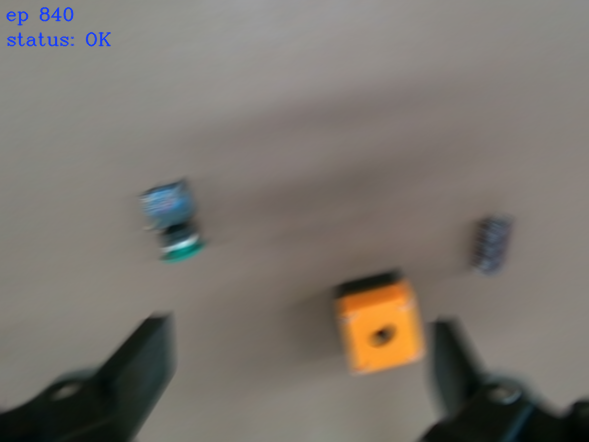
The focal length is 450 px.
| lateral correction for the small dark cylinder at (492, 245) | Right 19 centimeters. |
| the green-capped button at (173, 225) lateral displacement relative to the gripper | Left 15 centimeters. |
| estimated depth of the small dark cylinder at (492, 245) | 50 centimeters. |
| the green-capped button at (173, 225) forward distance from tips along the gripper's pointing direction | 30 centimeters. |
